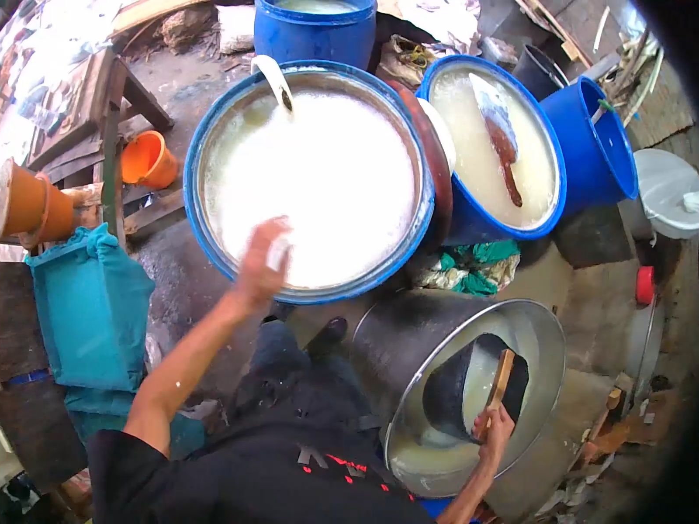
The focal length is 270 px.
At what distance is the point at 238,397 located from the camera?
38.6 cm

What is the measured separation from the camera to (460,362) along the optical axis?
590mm

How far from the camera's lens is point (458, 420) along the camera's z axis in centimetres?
50.3

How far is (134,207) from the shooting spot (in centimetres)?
136.5

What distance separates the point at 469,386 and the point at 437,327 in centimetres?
23.0

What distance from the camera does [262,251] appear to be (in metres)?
0.38

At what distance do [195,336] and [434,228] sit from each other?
25.91 inches

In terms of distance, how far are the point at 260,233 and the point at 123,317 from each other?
649mm

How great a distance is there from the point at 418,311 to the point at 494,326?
0.29 m

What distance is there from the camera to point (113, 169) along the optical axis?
2.636ft

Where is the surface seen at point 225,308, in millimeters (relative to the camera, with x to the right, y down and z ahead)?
(-190, 72, 376)

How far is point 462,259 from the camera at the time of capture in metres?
1.32

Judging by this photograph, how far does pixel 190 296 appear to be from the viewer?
1.30 meters

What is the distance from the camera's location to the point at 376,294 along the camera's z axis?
4.873 feet

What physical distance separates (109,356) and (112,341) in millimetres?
56

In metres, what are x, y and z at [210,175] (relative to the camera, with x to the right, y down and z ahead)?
(-0.349, -0.224, 0.588)

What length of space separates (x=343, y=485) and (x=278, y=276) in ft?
0.99

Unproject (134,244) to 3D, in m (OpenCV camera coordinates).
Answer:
(-1.281, -0.110, 1.221)
